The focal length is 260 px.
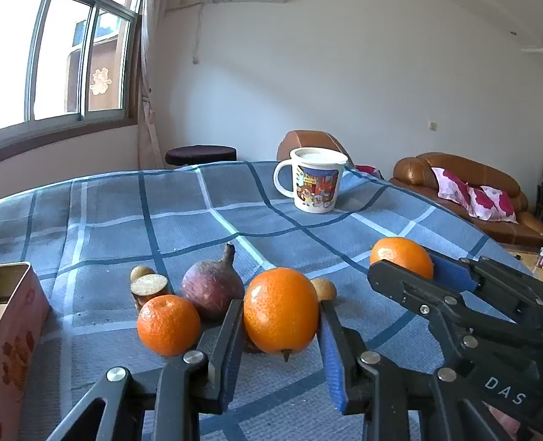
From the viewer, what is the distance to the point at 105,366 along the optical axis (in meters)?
0.14

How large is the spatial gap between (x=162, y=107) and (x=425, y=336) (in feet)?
9.22

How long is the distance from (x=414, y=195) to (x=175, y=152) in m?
2.05

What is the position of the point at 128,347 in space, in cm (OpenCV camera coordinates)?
(-11.0, 9.4, 16.0)

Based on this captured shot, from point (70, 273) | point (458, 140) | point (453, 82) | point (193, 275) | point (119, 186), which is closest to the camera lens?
point (193, 275)

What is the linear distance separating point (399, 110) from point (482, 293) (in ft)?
9.05

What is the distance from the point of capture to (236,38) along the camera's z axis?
208.9 cm

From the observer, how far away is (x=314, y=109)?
2.37 metres

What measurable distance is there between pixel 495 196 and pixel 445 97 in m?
1.21

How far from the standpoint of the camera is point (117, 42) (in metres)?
1.60

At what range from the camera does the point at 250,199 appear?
1.509 ft

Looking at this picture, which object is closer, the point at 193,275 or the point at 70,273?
the point at 193,275

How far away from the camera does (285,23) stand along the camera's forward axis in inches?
79.39

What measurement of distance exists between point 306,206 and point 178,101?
2.44 meters

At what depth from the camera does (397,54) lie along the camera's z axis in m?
2.07

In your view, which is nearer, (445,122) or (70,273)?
(70,273)

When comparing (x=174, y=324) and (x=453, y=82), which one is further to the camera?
(x=453, y=82)

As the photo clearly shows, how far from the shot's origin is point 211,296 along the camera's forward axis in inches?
7.16

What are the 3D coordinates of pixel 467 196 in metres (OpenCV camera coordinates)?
(1.782, -0.253, 1.891)

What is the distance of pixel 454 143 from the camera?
239.0 cm

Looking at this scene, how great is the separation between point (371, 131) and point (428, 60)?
3.759 feet

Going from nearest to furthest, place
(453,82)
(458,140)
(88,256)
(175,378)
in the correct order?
(175,378) < (88,256) < (453,82) < (458,140)

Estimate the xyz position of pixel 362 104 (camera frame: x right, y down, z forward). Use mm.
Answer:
(896, -1176, 2320)
